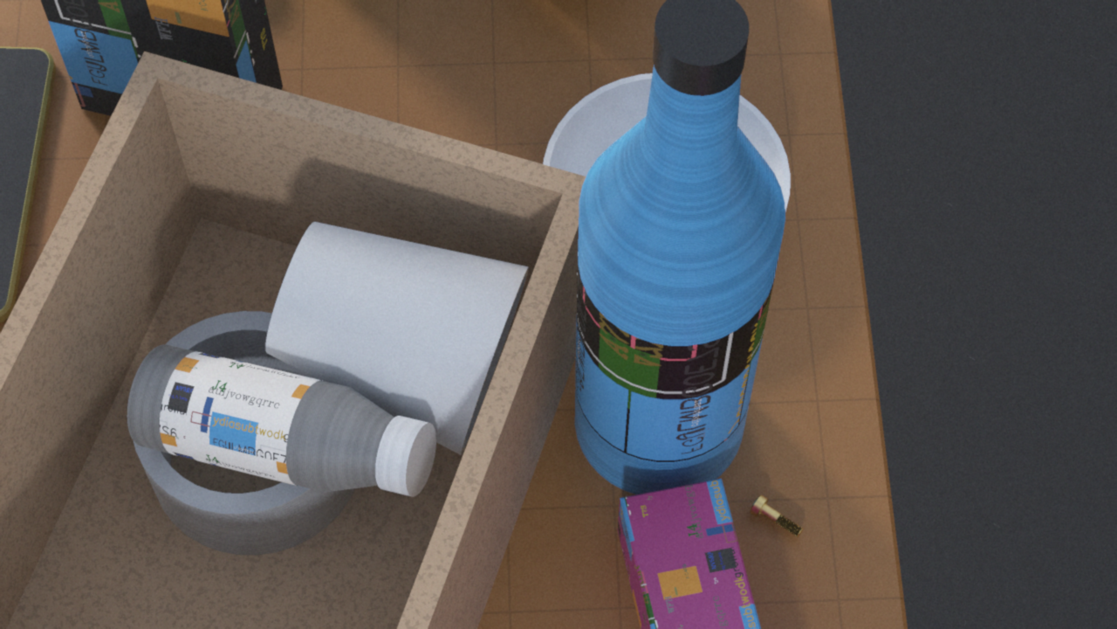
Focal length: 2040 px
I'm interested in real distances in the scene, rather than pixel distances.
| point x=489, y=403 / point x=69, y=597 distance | 22.0cm |
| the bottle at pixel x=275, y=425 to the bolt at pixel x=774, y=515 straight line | 22.5cm |
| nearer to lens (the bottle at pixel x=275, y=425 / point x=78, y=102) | The bottle at pixel x=275, y=425 |
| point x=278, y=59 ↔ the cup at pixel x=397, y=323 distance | 24.2cm |
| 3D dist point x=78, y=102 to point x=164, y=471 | 23.2cm |
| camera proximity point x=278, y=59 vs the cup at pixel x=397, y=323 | The cup at pixel x=397, y=323 |
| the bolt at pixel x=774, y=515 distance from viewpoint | 88.6cm |
